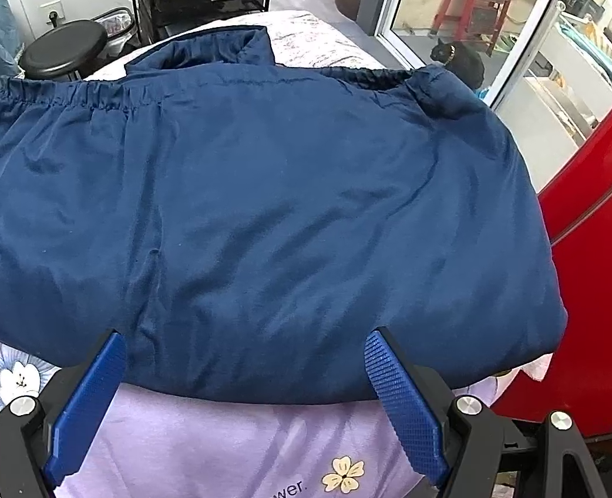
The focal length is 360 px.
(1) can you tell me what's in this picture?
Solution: a navy blue piece of clothing with a gathered elastic edge is spread out on a bed with floral fabric, with two blue-padded gripper fingers in front of it.
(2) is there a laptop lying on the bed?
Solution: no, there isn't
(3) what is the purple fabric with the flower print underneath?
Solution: it's under the navy blue garment.
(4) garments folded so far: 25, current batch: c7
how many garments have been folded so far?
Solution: 25 garments
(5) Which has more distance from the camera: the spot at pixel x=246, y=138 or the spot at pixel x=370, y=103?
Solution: My answer is the spot at pixel x=370, y=103.
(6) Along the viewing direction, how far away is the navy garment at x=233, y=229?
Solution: About 0.20 m.
